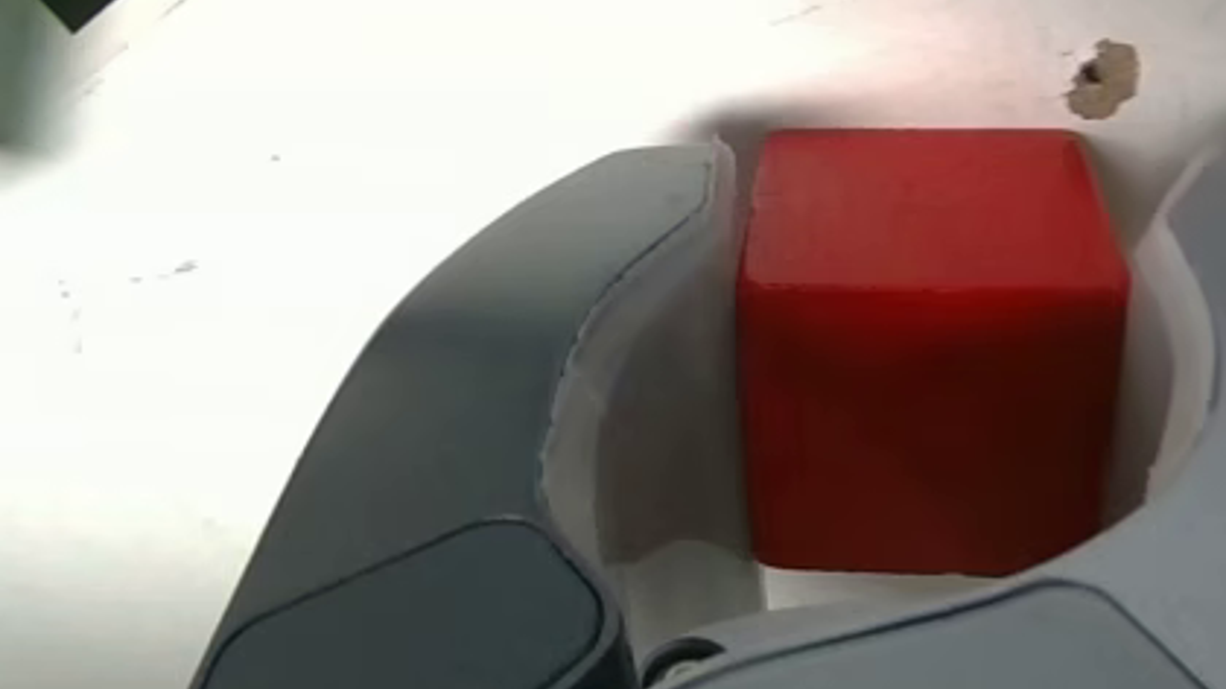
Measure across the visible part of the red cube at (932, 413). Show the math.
True span ≈ 5.4 cm
Edge pixels: (930, 570), (936, 132)
Apparent span = √((936 - 930)² + (570 - 132)²) = 438 px
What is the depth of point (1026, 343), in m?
0.113
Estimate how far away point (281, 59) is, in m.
0.157
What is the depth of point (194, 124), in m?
0.164
